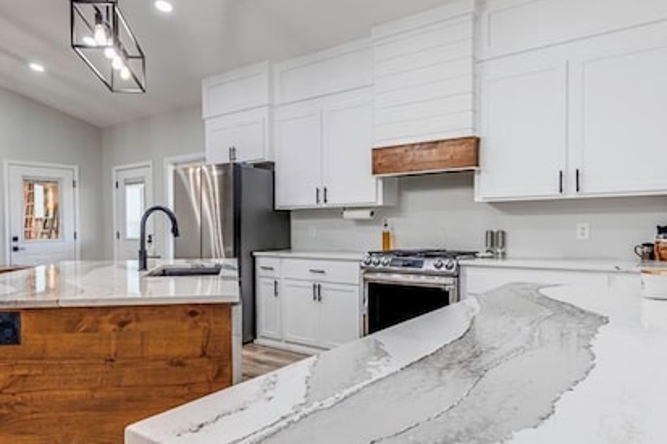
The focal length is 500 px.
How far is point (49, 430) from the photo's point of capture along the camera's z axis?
5.33 ft

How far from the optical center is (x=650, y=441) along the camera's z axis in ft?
1.95

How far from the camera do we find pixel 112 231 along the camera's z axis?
6.90 m

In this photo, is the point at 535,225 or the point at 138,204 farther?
the point at 138,204

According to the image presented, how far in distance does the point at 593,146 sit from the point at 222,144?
125 inches

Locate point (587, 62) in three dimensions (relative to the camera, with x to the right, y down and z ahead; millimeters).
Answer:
(1508, -961, 3211)

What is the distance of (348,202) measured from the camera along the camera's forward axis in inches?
165

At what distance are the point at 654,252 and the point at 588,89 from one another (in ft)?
3.42

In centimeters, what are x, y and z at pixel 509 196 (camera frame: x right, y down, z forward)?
(115, -17, 346)

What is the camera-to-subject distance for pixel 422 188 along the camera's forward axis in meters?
4.14

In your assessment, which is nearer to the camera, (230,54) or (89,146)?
(230,54)

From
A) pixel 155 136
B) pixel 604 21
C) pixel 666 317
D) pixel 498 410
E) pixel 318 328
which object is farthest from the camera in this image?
pixel 155 136

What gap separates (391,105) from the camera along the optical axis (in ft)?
12.6

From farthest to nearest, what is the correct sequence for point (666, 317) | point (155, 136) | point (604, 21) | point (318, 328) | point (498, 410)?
point (155, 136) > point (318, 328) > point (604, 21) > point (666, 317) > point (498, 410)

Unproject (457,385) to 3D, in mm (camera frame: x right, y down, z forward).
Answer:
(185, 249, 773)

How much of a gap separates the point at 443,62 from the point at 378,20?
62cm

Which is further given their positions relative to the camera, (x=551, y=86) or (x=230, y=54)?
(x=230, y=54)

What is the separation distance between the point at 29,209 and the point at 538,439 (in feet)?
23.3

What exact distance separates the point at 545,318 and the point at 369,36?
325 centimetres

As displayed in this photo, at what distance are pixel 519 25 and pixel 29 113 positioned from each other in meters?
5.89

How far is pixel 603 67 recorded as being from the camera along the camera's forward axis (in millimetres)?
3167

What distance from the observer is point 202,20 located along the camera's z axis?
403 cm

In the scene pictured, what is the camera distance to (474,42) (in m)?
3.54
